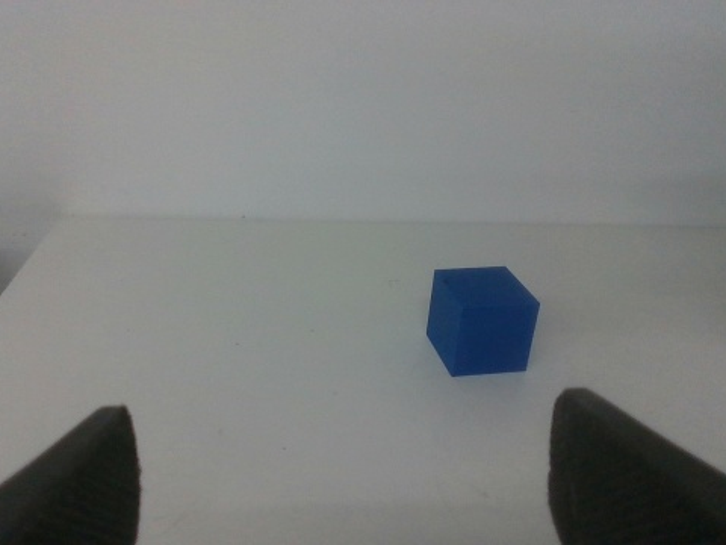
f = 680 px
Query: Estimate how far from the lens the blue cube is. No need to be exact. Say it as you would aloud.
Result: Seventeen inches
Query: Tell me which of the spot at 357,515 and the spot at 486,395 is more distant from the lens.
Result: The spot at 486,395
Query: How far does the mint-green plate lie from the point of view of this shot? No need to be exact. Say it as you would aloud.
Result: No mint-green plate in this image
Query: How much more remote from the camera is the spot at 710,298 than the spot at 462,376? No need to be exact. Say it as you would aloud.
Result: Five inches
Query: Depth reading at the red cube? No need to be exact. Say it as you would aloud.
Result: Not found
